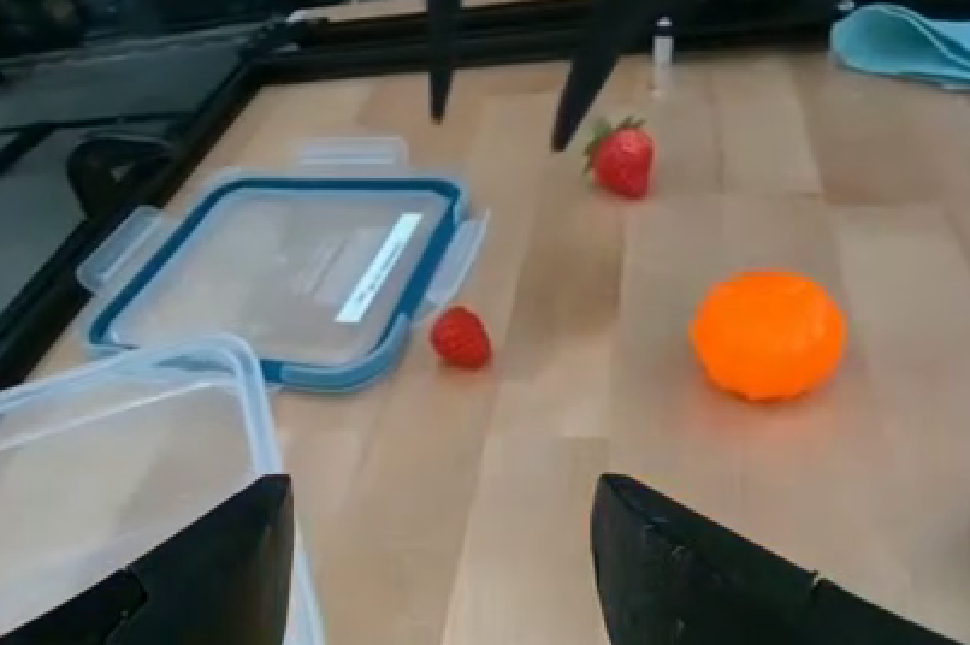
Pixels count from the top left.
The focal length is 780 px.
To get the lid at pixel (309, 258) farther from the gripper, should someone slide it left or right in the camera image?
Left
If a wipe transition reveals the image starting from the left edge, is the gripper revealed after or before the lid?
After
